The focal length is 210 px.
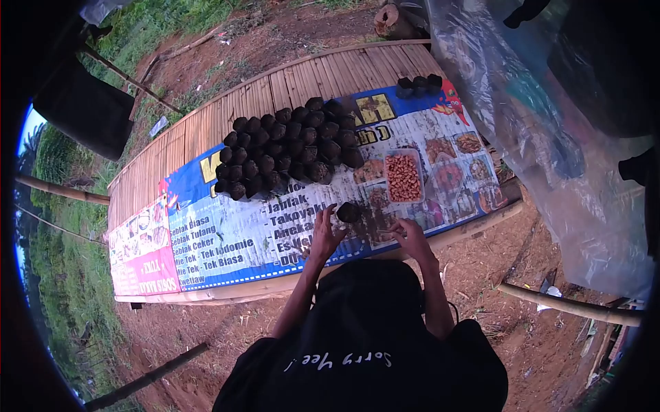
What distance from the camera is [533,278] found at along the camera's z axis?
1.195 metres

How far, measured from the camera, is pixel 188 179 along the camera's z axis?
75.7 cm

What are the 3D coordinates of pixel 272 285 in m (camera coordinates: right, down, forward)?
(-0.225, 0.266, 0.665)

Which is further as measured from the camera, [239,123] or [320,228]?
[239,123]

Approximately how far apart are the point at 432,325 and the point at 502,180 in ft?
4.951

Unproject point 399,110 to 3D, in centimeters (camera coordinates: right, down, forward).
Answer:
(22.3, -35.4, 68.7)

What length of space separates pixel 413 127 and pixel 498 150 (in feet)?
2.087

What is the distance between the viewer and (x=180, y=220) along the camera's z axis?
73.2cm

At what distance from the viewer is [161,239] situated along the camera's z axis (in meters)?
0.742

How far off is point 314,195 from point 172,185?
0.718m

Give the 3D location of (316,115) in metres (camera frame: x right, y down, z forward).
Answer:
(-0.071, -0.300, 0.637)

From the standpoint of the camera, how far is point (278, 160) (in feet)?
2.127

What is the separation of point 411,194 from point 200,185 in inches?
31.84

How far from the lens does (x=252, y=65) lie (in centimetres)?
200.4

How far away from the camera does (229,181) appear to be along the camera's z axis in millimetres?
644

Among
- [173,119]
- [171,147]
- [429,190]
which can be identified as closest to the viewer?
[429,190]

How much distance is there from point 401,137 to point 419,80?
0.232 metres

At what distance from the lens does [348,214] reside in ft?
1.953

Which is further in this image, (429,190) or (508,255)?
(508,255)

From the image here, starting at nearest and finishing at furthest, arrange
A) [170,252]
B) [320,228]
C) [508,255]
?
[320,228] → [170,252] → [508,255]

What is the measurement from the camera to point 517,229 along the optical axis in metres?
1.269

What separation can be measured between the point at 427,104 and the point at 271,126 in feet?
1.881

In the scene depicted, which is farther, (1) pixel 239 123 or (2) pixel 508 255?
(2) pixel 508 255
